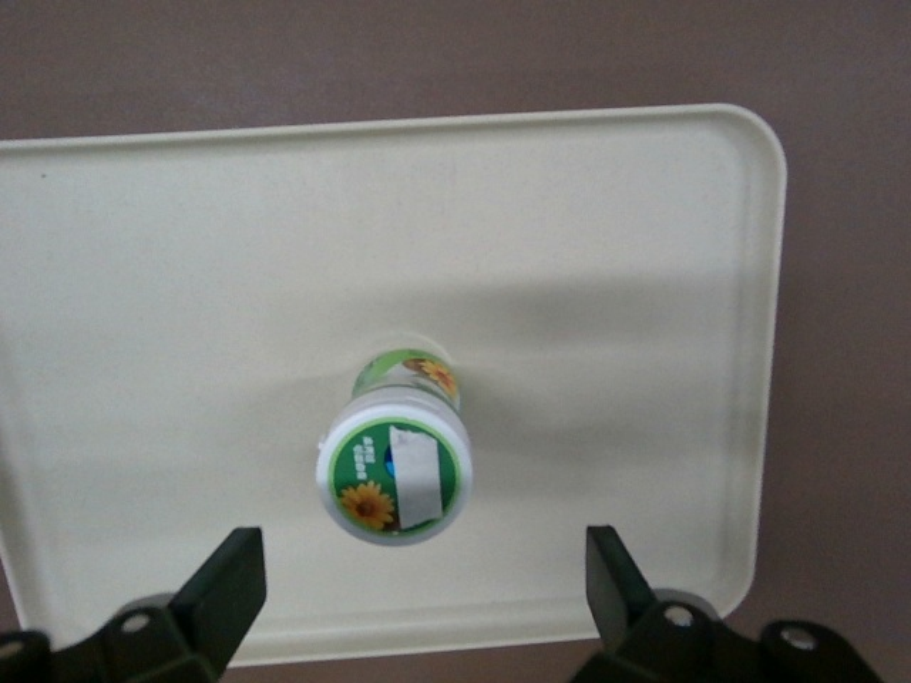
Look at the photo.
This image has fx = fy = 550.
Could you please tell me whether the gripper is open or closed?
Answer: It is open.
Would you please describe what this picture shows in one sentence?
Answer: A white-lidded container with a green floral label stands on a cream-coloured tray on a brown surface, with two black gripper fingers at the bottom of the view.
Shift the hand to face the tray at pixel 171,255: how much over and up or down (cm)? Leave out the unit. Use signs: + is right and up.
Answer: [-12.3, +8.0]
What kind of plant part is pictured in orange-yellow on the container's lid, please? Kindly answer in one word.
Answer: Flower
